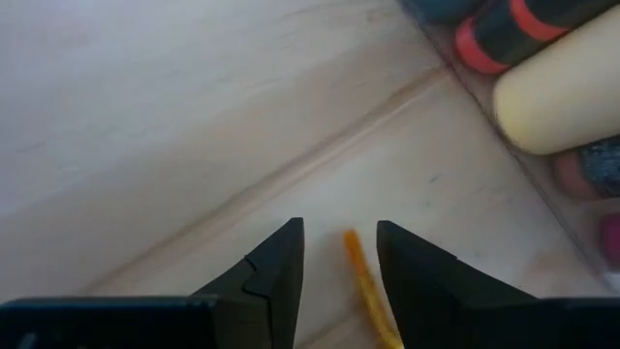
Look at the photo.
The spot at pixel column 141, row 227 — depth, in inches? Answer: About 4.1 inches
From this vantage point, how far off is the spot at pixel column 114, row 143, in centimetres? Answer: About 10.7 centimetres
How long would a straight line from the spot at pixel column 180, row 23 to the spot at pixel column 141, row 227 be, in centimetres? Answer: About 8.0 centimetres
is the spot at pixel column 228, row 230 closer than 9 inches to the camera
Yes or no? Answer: Yes
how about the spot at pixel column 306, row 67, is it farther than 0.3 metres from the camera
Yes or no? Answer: No
